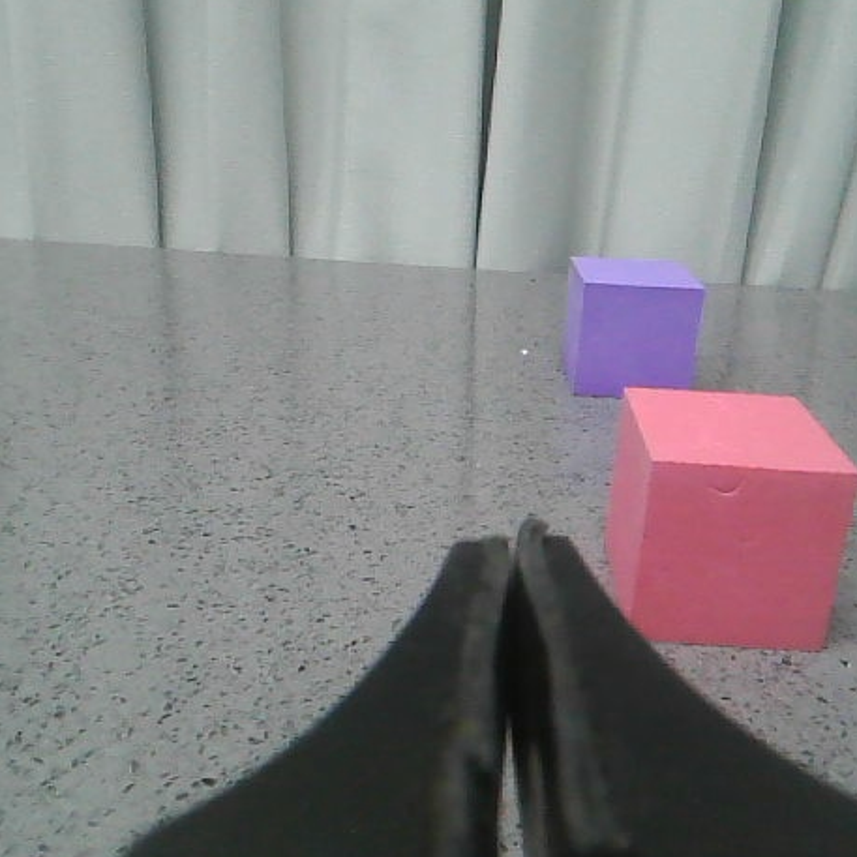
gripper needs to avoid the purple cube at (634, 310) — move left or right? left
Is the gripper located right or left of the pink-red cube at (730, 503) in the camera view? left
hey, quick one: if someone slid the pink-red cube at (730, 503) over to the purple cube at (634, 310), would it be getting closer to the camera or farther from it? farther
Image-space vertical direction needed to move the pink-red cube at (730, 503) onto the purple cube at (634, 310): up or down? up
